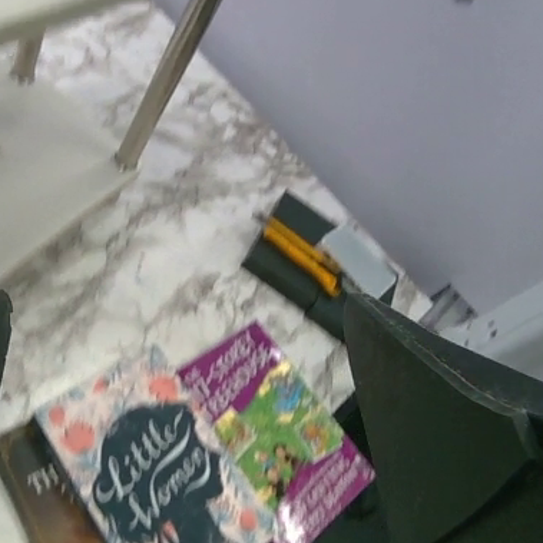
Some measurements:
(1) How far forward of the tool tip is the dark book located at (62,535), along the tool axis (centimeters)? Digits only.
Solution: 2.0
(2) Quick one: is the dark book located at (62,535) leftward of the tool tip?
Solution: Yes
